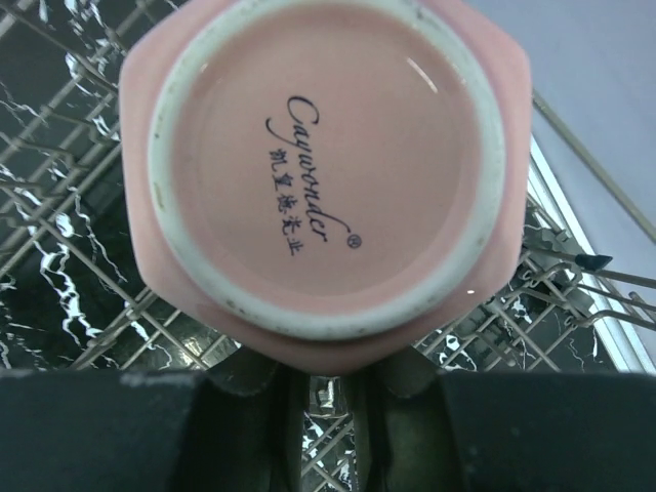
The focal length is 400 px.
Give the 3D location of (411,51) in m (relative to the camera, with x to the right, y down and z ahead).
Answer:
(0.015, -0.038, 0.076)

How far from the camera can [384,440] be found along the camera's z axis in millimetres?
53

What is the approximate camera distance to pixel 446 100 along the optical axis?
0.254 ft

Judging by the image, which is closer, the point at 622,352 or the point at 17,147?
the point at 17,147

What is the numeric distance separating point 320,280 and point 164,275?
32 mm

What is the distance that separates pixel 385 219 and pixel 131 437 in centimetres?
5.8

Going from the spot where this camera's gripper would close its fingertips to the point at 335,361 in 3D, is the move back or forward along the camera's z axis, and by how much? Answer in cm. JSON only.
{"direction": "back", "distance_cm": 6.5}

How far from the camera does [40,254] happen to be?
339mm

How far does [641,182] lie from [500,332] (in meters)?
0.161

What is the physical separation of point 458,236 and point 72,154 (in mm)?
360

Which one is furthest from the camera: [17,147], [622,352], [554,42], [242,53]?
[622,352]

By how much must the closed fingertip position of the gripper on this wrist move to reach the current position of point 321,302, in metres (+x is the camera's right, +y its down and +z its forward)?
(0.000, -0.009, -0.070)

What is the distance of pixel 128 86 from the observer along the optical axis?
80mm

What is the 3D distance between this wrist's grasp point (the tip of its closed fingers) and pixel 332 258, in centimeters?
7.3

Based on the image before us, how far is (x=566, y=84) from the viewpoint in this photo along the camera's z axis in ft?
0.994

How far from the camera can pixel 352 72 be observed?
7.8cm

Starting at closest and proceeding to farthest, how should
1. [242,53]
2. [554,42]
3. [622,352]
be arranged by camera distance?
[242,53] → [554,42] → [622,352]

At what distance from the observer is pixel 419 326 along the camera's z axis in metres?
0.084

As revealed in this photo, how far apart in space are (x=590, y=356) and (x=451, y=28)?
1.258 feet

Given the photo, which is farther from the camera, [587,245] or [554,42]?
[587,245]

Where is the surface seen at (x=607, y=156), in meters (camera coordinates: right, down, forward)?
(0.212, -0.073, 0.306)

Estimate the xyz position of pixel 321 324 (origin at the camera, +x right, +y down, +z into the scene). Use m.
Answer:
(-0.002, 0.014, 0.077)

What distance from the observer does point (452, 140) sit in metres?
0.078

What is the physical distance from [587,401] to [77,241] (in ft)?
1.276

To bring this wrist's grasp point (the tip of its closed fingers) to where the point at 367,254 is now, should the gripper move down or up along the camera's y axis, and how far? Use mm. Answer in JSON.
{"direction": "up", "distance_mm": 19}

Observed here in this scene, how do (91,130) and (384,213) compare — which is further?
(91,130)

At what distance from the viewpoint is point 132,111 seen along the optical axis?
0.079m
